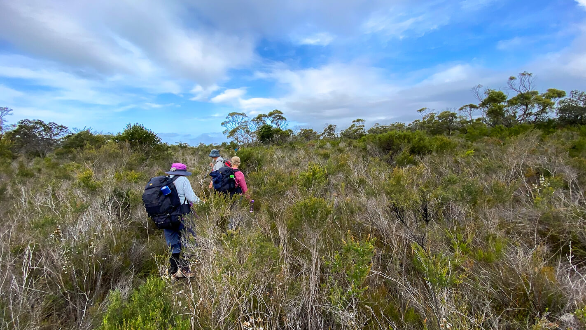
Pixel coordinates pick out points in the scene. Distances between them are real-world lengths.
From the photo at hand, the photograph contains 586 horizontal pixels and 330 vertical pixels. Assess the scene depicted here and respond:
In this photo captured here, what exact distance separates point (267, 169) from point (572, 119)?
2433cm

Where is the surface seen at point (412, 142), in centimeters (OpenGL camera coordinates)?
(457, 86, -838)

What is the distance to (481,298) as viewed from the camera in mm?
1798

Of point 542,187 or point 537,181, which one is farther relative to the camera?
point 537,181

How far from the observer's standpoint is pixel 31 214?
3285 mm

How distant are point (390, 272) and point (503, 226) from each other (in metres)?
1.88

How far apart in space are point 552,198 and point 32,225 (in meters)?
6.88

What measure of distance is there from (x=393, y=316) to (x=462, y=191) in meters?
2.51

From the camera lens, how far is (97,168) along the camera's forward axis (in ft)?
24.4

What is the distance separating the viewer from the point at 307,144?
18172 millimetres

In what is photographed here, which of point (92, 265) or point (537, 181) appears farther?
point (537, 181)

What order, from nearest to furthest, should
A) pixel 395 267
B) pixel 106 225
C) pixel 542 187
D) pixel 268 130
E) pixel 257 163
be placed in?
pixel 395 267 < pixel 106 225 < pixel 542 187 < pixel 257 163 < pixel 268 130

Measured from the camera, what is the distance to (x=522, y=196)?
3.68 m

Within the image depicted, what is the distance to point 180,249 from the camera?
3.10 meters

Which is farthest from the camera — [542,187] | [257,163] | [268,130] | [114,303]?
[268,130]

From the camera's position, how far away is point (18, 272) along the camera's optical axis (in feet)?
6.74

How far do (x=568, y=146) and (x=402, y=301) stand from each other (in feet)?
28.0

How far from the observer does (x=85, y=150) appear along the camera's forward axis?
8250 millimetres

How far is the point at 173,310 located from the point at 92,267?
5.00 feet

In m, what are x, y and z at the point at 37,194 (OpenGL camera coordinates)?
(-4.82, -0.56, -4.14)

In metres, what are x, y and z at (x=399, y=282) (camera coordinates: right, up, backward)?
(1.00, -1.11, -2.06)

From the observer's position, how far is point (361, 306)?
1893 mm
